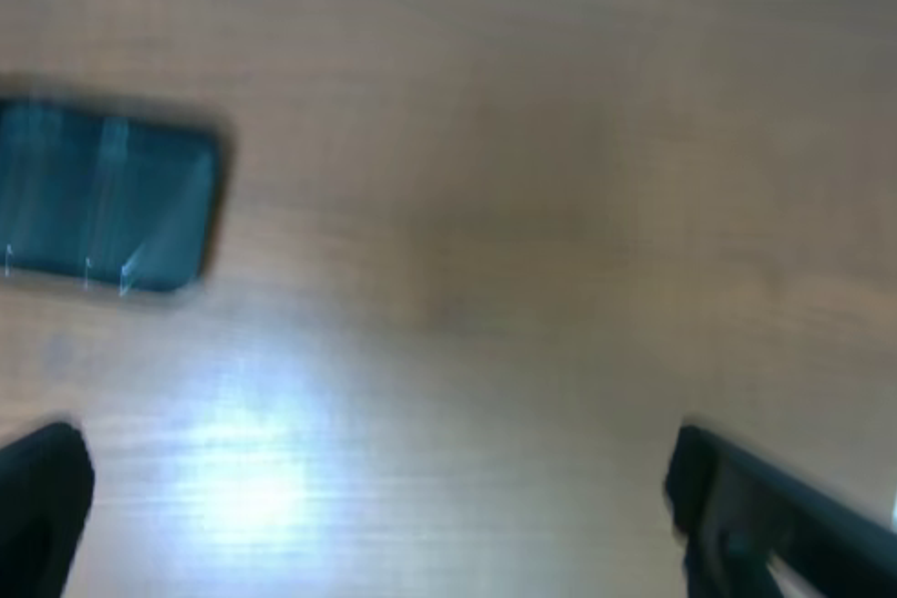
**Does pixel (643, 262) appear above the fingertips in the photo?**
Yes.

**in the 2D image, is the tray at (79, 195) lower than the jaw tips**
No.

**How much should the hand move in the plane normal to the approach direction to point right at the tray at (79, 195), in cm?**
Go 22.8 centimetres to the left and 8.4 centimetres down.

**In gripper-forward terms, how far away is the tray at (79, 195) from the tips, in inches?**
About 13.4 inches.

